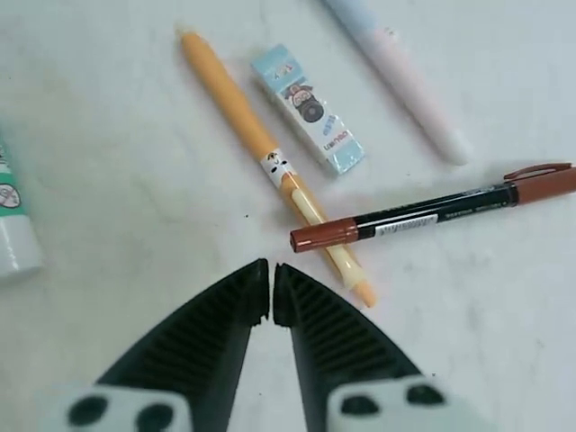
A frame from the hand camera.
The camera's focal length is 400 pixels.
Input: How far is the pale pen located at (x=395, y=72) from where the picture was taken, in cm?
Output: 18.1 cm
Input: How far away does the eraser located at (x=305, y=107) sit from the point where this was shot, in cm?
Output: 16.8 cm
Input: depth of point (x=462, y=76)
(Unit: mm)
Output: 185 mm
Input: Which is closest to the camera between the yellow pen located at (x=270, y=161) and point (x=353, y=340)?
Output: point (x=353, y=340)
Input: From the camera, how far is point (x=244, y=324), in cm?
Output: 11.1 cm
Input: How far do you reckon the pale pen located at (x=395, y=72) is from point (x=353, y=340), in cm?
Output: 12.9 cm
